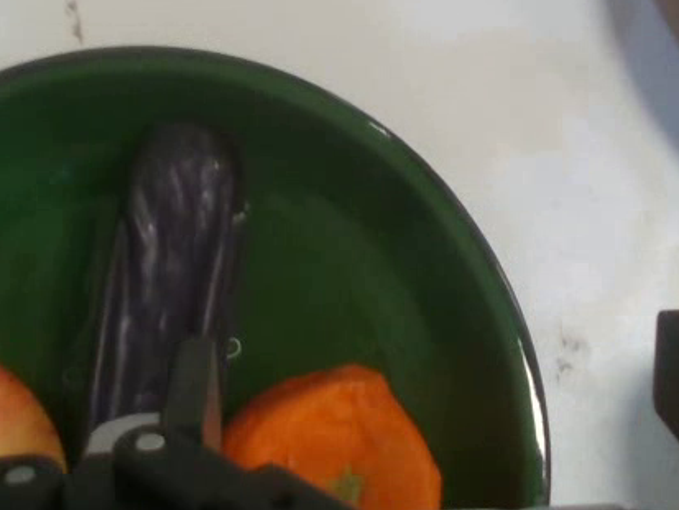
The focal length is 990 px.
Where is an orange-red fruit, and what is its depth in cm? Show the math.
Position in the image: (332, 430)
Edges: (257, 398), (440, 472)
Apparent span = √((440 - 257)² + (472 - 398)²) = 197 px
True span ≈ 5.1 cm
Depth = focal length · true span / apparent span = 990 · 5.1 / 197 = 25.6 cm
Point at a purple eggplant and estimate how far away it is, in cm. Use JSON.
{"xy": [173, 232], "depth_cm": 27.1}
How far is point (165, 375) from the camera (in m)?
0.26
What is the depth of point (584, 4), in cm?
33.6
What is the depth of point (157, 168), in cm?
27.7
